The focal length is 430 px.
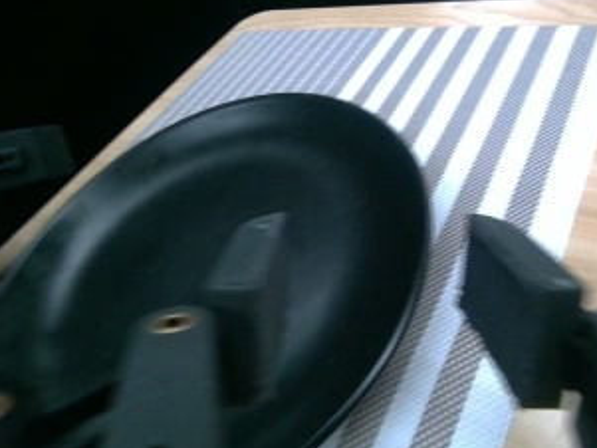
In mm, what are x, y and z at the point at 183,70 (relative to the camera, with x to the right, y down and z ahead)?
(-295, -399, 1147)

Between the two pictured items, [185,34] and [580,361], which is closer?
[580,361]

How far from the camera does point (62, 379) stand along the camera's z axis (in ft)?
0.65

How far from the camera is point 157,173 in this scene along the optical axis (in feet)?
0.86

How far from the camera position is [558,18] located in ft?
0.79

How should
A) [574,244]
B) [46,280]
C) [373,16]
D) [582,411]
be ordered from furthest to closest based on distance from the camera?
[373,16] → [46,280] → [574,244] → [582,411]

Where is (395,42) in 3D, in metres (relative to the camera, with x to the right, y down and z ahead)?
(0.068, -0.125, 0.291)

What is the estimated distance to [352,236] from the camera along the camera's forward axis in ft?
0.60

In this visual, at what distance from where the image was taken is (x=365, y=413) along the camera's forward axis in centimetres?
14.8

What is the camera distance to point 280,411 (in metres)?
0.15

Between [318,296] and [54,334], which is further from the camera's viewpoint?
[54,334]

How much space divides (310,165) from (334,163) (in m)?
0.01

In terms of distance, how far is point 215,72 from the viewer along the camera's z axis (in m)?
0.36

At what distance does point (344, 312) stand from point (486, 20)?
8.77 inches

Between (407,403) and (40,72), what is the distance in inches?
39.50

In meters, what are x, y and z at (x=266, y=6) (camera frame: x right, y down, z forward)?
(-0.091, -0.647, 1.289)

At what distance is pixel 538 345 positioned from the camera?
0.07 meters

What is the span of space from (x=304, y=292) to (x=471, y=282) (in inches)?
3.77

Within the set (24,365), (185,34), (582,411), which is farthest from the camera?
(185,34)

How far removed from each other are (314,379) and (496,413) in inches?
2.39

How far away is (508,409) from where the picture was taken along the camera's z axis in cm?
13.1

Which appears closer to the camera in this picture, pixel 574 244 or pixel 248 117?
pixel 574 244

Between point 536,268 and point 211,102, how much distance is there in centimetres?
29.9
